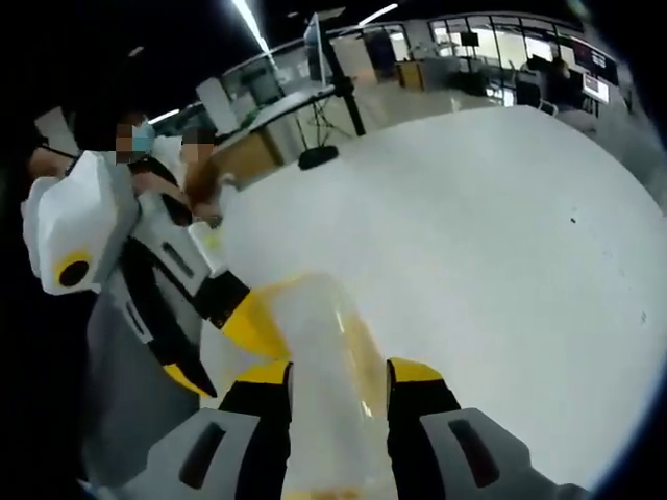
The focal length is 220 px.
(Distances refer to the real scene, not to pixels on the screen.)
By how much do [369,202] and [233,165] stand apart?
1739mm

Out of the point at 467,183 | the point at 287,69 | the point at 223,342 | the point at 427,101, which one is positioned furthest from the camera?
the point at 287,69

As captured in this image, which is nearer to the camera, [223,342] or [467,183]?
[223,342]

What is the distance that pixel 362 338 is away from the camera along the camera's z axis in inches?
8.18

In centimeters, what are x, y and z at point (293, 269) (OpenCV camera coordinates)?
(-5.9, 1.8, 29.7)

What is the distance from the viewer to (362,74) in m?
3.74

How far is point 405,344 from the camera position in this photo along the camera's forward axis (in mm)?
189

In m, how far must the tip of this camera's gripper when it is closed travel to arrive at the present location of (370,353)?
0.08

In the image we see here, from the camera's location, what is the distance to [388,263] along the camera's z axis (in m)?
0.26

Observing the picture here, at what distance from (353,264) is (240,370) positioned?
193 mm

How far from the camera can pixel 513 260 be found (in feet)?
0.64

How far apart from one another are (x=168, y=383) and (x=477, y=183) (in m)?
0.57

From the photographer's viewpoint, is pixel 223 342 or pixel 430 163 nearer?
pixel 223 342

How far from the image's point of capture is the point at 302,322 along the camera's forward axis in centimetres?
24.0

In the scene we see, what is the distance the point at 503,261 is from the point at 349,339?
0.19 metres

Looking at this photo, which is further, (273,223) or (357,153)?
(357,153)

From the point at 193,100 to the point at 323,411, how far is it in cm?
585.3

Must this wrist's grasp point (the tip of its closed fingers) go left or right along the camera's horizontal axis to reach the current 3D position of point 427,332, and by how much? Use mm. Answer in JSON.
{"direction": "right", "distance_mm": 76}

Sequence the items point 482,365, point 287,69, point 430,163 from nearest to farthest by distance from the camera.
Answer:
point 482,365 → point 430,163 → point 287,69

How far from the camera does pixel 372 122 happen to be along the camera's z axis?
2.55 meters

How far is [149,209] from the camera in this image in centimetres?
8.7

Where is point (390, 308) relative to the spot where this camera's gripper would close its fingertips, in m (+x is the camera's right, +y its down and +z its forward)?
(0.044, -0.001, 0.091)

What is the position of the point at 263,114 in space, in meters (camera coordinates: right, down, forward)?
(-0.260, -0.503, 0.635)

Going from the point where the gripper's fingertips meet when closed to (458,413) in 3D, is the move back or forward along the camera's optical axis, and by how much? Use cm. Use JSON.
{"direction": "back", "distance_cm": 7.9}

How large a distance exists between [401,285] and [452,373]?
0.355 ft

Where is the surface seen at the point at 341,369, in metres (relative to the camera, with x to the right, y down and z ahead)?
(0.005, 0.109, 0.193)

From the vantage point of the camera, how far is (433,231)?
261 mm
